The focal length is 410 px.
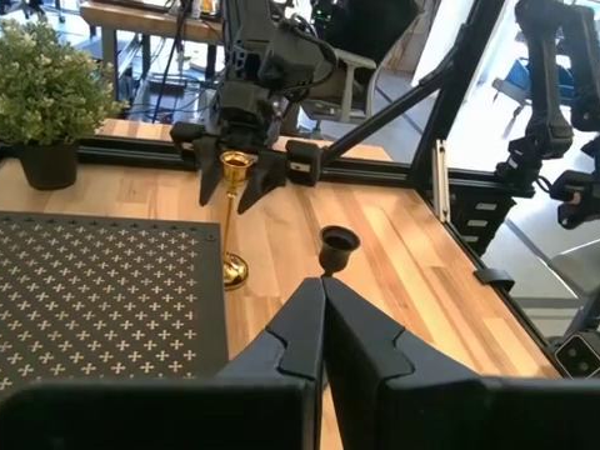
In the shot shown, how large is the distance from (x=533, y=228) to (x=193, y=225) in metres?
2.951

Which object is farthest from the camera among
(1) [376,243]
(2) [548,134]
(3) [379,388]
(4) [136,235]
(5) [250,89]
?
(2) [548,134]

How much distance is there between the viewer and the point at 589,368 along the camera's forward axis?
1.528ft

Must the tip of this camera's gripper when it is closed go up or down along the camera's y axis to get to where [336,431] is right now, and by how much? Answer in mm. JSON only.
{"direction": "down", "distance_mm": 177}

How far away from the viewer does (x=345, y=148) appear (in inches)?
30.49

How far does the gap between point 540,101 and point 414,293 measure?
51.8 centimetres

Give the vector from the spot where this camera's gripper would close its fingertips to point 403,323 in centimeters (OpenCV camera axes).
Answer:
(12.5, 10.6, 41.3)

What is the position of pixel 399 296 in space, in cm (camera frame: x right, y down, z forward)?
(13.7, 9.9, 56.4)

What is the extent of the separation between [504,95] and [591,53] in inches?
151.18

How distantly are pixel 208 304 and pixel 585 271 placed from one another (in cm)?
85.3

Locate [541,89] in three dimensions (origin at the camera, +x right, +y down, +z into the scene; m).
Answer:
(0.470, -0.264, 0.801)

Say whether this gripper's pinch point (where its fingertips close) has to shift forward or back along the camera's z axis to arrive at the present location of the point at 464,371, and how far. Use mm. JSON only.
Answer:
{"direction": "back", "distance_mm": 49}

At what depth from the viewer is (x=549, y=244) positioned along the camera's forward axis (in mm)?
2640

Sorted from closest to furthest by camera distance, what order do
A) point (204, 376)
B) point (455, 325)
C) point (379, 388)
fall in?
point (379, 388) → point (204, 376) → point (455, 325)

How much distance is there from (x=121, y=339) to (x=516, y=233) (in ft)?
9.480

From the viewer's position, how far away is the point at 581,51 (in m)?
0.741

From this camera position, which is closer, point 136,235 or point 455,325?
point 136,235

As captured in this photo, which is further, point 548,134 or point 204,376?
point 548,134

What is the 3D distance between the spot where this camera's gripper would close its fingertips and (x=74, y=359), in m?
0.208

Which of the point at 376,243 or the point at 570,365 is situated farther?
the point at 376,243

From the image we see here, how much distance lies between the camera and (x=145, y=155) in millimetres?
718

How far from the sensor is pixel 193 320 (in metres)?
0.288

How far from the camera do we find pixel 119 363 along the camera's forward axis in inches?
9.76

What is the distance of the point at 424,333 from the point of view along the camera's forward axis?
1.692 feet

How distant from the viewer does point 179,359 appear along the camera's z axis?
260 millimetres

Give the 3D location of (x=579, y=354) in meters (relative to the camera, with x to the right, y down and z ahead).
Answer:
(0.326, 0.151, 0.477)

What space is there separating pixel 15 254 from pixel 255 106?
28.7 cm
